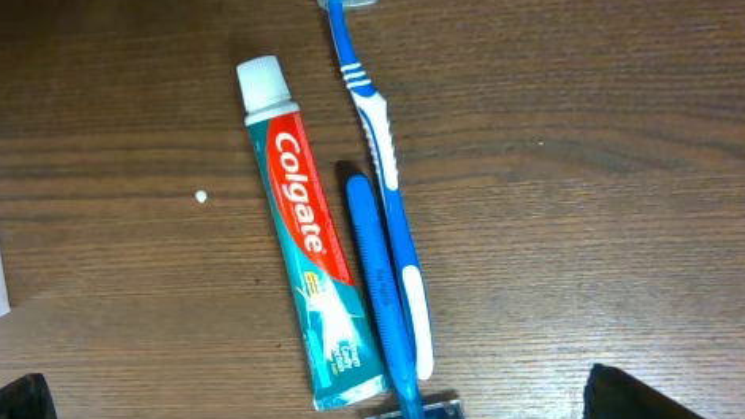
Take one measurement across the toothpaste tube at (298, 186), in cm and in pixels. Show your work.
Actual size ≈ 14.3 cm
Endpoints: (266, 55), (353, 403)
Size in pixels = √((353 − 266)² + (403 − 55)²) = 359 px
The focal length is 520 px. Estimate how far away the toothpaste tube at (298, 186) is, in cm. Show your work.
Distance from the camera = focal length × actual size / size in pixels = 520 × 14.3 / 359 = 20.7 cm
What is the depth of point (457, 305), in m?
0.216
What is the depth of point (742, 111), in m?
0.197
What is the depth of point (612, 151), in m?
0.203
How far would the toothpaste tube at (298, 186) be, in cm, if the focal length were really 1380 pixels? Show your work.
Distance from the camera = focal length × actual size / size in pixels = 1380 × 14.3 / 359 = 55.0 cm
